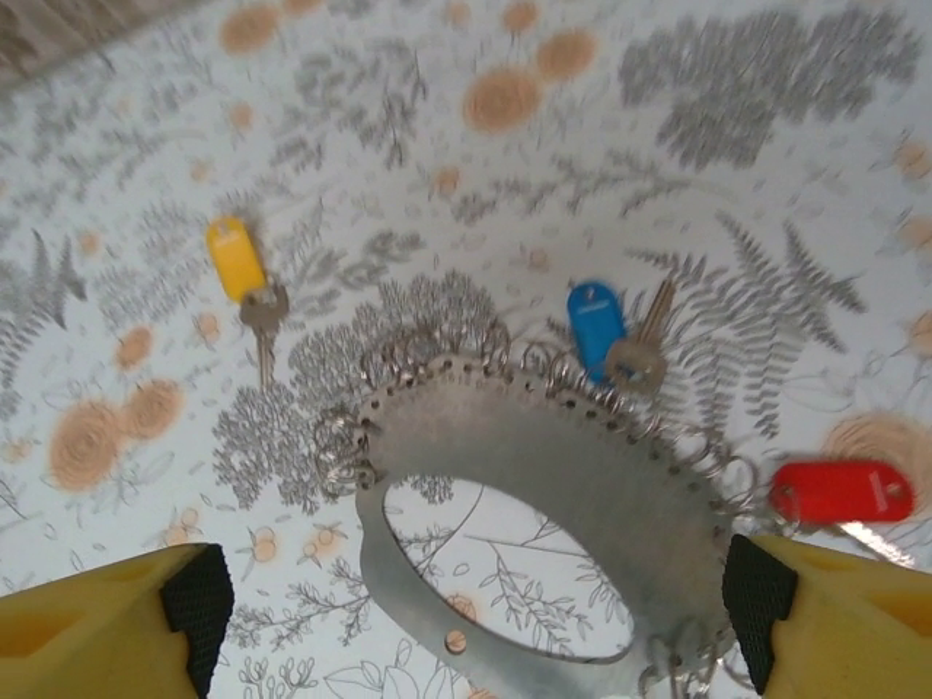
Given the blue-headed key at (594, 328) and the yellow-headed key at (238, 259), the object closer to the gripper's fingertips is the blue-headed key.
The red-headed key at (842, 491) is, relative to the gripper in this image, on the right.
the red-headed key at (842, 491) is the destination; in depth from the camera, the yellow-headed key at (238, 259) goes closer
